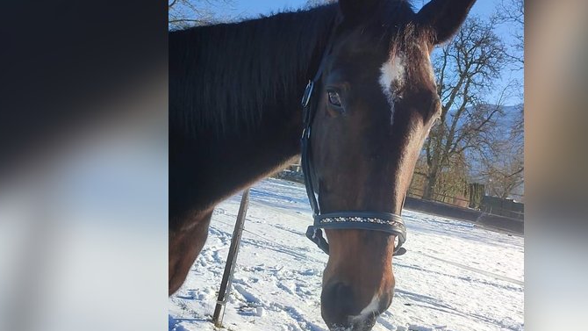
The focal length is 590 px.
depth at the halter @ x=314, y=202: 1.13m
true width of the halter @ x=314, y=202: 0.16m
